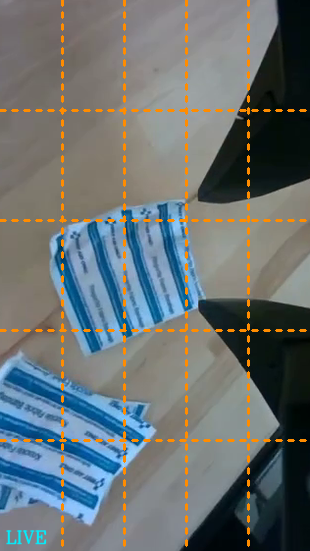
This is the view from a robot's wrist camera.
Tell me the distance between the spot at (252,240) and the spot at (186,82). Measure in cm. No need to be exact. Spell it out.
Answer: eight centimetres
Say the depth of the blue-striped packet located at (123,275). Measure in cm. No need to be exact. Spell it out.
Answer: fourteen centimetres
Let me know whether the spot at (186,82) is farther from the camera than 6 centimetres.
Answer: yes
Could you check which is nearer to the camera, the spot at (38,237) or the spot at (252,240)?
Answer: the spot at (38,237)
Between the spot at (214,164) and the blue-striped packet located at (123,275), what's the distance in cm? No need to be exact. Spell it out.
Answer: seven centimetres
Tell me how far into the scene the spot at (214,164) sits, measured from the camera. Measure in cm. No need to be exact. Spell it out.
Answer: nine centimetres
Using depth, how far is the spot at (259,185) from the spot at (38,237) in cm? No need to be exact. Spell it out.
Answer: eight centimetres
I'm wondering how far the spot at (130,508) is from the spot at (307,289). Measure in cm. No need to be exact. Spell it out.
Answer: seventeen centimetres
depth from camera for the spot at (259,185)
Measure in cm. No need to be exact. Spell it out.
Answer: nine centimetres
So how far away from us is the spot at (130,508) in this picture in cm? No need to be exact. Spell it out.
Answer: eighteen centimetres
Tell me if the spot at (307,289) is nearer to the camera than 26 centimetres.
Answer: yes
